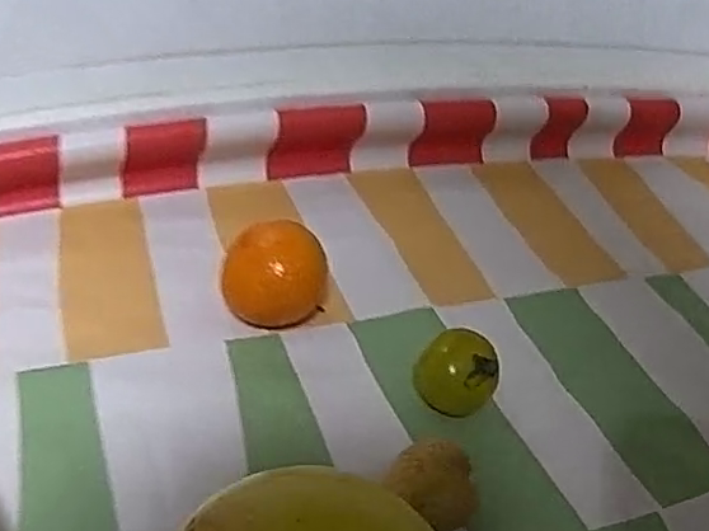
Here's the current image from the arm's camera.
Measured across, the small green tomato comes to 3 cm.
